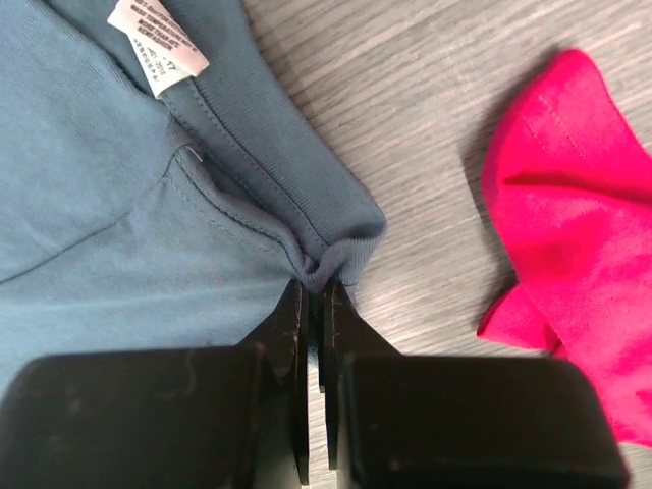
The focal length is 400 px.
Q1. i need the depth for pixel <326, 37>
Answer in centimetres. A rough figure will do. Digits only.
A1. 11

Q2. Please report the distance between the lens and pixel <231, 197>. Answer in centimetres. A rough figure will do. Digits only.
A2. 14

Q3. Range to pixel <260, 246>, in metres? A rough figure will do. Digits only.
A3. 0.14

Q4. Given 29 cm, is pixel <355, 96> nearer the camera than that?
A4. yep

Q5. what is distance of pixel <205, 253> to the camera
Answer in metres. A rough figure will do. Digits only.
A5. 0.15

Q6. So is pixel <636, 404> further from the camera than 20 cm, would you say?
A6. nope

